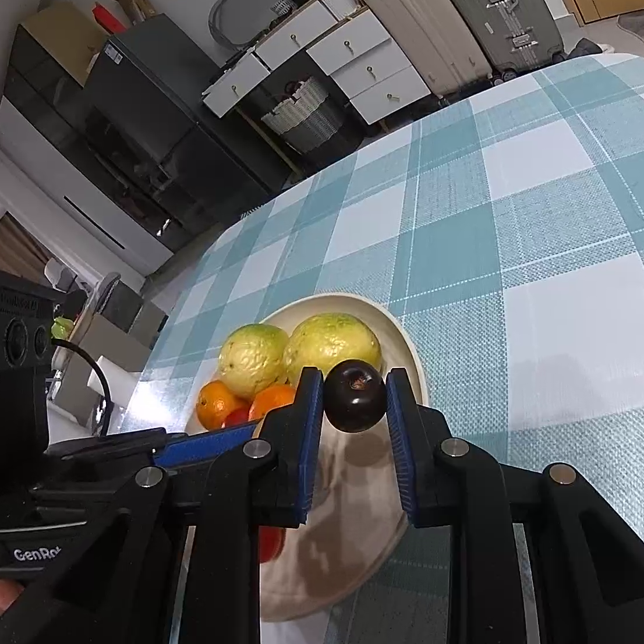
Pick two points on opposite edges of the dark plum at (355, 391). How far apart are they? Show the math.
Actual span: about 2.5 cm
Endpoints: (355, 359), (355, 432)
Span in the image = 432 - 359 = 73 px
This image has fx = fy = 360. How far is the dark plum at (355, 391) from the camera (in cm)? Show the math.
Distance from the camera = focal length * actual span / span in the image = 360 * 2.5 / 73 = 12.3 cm
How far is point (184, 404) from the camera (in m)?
0.319
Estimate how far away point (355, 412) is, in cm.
11.3
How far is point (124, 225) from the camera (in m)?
2.555
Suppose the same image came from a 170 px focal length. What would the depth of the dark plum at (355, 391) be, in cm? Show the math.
Distance from the camera = focal length * actual span / span in the image = 170 * 2.5 / 73 = 5.8 cm
